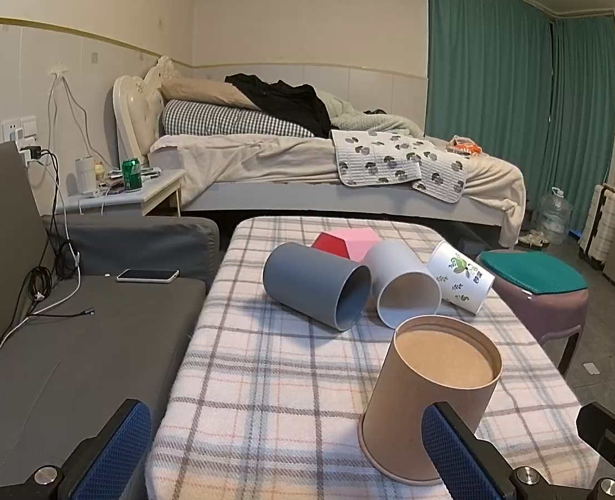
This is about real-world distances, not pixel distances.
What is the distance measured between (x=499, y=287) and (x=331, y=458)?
1.803 ft

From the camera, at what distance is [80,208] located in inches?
39.35

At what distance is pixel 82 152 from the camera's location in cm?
116.0

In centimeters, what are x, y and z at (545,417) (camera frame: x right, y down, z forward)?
(22.5, 14.0, 23.1)

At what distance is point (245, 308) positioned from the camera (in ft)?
1.229

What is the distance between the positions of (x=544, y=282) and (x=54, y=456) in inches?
37.42

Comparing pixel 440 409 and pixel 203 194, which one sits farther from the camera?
pixel 203 194

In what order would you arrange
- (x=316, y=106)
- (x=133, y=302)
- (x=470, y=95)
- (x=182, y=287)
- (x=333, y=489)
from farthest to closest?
(x=470, y=95) → (x=316, y=106) → (x=182, y=287) → (x=133, y=302) → (x=333, y=489)

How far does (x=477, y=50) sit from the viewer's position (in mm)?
2652

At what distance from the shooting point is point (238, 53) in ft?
8.475

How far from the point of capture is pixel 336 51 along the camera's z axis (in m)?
2.647

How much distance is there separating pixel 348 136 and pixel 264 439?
1599mm

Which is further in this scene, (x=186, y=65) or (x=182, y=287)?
(x=186, y=65)

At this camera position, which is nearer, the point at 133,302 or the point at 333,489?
the point at 333,489

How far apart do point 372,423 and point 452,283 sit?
0.233 meters

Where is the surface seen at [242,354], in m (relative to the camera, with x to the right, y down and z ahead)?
(-0.060, 0.096, 0.301)

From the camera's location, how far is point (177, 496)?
0.534 feet

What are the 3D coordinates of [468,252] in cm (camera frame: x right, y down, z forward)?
(95.6, -1.3, 188.4)

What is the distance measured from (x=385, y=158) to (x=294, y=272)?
134.6 cm

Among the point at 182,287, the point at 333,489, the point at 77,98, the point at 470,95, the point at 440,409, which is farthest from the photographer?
the point at 470,95

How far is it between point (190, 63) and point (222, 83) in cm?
116.1

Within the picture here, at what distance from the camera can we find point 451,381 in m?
0.171

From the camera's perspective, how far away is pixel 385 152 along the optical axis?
1569mm
